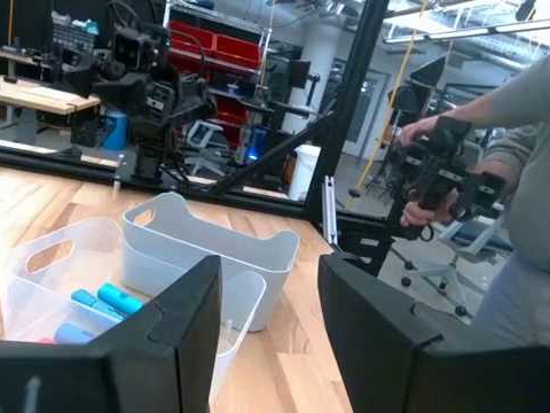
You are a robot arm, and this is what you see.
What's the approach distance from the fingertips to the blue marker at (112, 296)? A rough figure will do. 193 mm
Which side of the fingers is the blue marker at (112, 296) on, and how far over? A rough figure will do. left: 126 mm
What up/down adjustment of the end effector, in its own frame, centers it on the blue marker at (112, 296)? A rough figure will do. down: 133 mm
